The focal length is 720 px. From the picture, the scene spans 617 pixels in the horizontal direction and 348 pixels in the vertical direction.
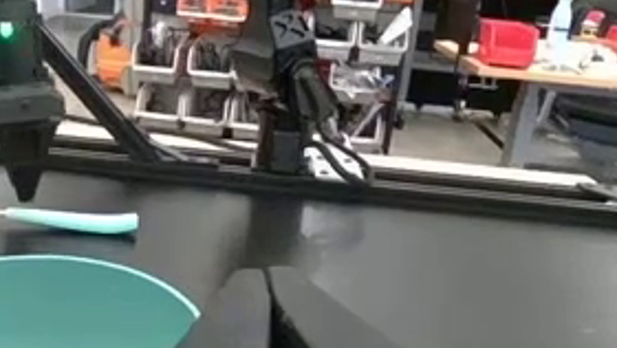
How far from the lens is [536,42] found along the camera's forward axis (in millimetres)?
2236

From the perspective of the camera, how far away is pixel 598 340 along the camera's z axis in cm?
50.5

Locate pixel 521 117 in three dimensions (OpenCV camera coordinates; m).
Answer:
(0.674, -0.183, 2.466)

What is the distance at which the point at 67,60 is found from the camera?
64.3 centimetres

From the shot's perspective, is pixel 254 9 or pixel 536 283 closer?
pixel 536 283

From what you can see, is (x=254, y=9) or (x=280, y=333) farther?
(x=254, y=9)

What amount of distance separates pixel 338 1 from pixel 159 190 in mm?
1359

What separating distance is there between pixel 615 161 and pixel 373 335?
291.4 cm

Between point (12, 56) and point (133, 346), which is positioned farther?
point (12, 56)

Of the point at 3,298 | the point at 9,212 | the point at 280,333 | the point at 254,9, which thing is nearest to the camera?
the point at 280,333

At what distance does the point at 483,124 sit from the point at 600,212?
3.039 m

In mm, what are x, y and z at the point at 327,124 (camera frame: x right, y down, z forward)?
(15, -49, 715)

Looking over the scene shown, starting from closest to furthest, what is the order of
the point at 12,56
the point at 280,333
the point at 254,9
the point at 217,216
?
1. the point at 280,333
2. the point at 12,56
3. the point at 217,216
4. the point at 254,9

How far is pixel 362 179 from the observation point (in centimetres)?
70.8

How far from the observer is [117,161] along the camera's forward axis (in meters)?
0.671

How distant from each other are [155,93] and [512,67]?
3.302 feet

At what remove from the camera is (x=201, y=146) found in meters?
0.744

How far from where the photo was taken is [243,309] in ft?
0.288

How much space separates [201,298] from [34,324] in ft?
0.512

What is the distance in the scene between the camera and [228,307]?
0.088m

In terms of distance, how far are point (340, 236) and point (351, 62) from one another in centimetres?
142.5

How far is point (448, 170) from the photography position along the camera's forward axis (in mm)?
765

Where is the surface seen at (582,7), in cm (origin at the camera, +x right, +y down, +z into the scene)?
(85.8, -53.1, 244.8)
